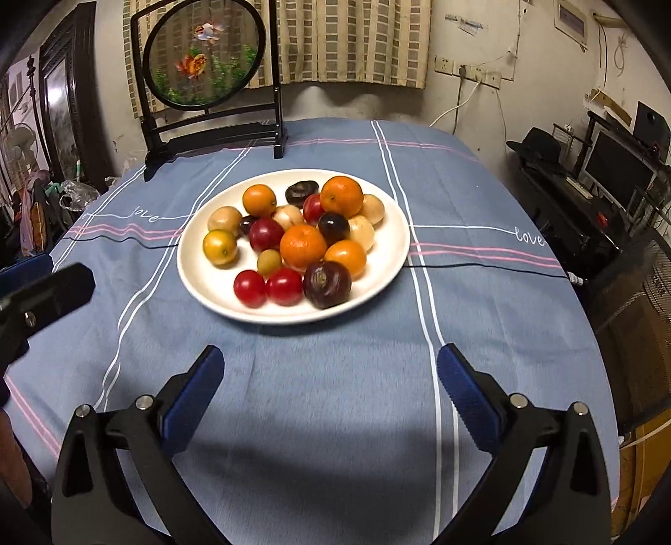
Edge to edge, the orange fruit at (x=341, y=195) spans 43 mm.
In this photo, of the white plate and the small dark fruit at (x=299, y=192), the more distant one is the small dark fruit.
